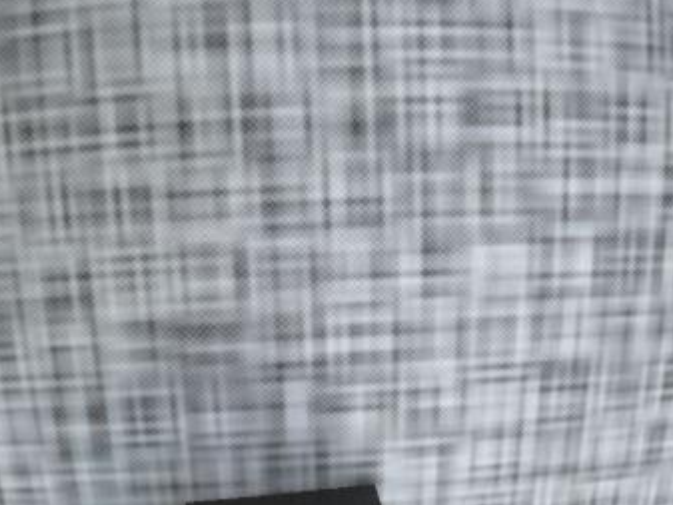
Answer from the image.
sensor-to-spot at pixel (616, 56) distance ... 23.5 centimetres
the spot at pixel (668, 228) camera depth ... 24.9 centimetres
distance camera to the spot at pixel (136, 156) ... 22.6 centimetres
